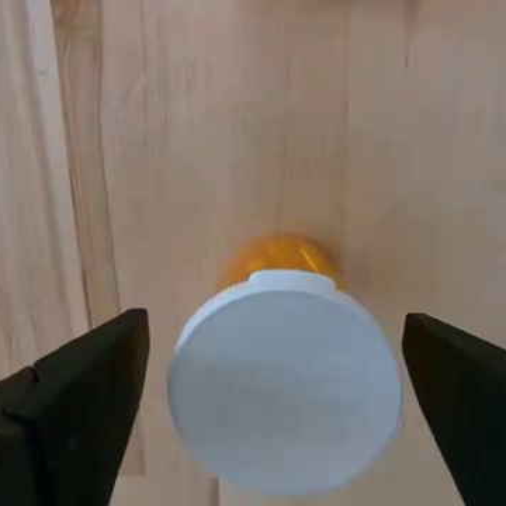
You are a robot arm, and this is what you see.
I need to know whether the white cap is less than 8mm from the hand's fingertips. Answer in JSON.
Answer: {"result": false}
